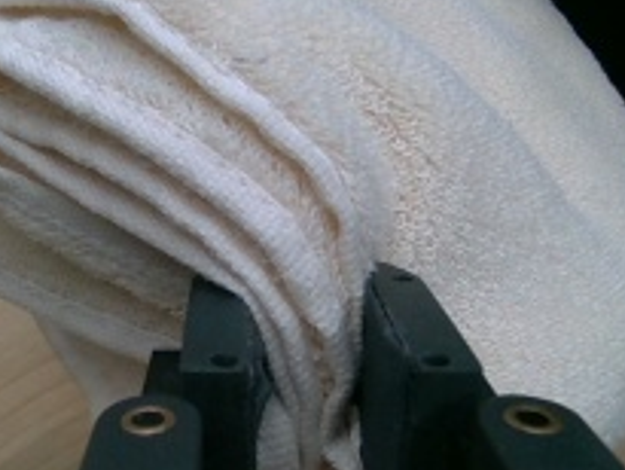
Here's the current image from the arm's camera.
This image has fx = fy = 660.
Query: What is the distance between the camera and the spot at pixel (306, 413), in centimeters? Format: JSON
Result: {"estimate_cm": 9.4}
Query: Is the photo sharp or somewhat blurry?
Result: Somewhat blurry
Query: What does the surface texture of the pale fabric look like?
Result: It looks fuzzy and looped, like terry cloth.
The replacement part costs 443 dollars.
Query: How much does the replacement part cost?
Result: The replacement part costs 443 dollars.
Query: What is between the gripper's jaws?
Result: The gripper is holding a folded, cream-coloured towel between its jaws.
